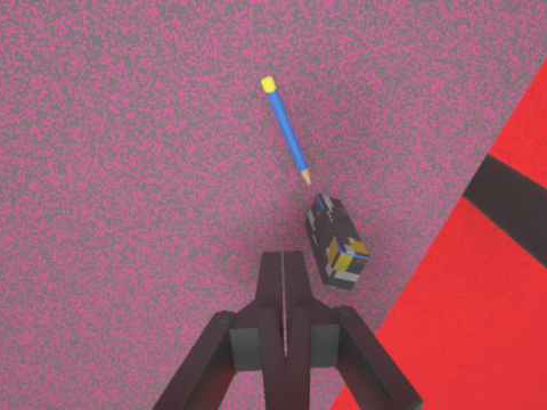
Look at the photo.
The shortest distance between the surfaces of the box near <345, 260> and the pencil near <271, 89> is 0.7 cm.
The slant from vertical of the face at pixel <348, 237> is 0°.
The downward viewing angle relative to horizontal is 61°.
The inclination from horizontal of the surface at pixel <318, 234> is 90°.
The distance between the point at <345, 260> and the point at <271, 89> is 11.7 cm.
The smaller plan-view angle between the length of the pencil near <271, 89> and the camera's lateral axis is 67°.
